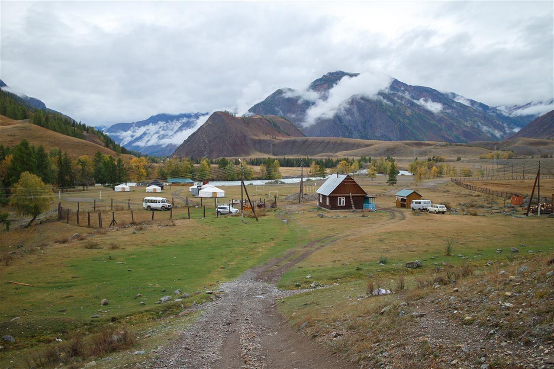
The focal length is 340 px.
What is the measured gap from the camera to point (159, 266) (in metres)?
23.2

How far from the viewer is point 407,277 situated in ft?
64.8

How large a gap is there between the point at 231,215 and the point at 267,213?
586 centimetres

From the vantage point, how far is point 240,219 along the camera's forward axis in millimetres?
48000

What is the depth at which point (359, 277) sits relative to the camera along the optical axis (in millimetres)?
20781

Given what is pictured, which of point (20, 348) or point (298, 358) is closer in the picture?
point (298, 358)

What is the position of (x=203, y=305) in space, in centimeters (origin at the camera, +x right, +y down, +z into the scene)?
(-364, 598, 1672)

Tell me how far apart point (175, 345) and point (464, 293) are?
10.2 meters

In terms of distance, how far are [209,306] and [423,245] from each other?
788 inches

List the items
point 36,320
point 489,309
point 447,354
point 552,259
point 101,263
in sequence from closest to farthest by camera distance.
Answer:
1. point 447,354
2. point 489,309
3. point 552,259
4. point 36,320
5. point 101,263

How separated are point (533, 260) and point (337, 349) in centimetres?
1010

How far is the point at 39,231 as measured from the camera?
140 ft

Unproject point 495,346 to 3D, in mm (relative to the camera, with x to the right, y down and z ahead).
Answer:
(5070, 3758, 7832)

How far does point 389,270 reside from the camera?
2188 cm

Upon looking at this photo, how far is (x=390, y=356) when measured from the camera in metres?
8.73

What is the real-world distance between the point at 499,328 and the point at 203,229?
110ft

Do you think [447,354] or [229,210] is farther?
[229,210]

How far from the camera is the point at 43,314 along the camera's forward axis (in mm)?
14836

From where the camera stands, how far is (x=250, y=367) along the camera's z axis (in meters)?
10.4

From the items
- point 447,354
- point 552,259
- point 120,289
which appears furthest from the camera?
point 120,289

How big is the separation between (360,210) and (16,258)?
48644 mm

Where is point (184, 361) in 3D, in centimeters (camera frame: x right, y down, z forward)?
(-298, 570, 1087)

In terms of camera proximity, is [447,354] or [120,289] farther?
[120,289]
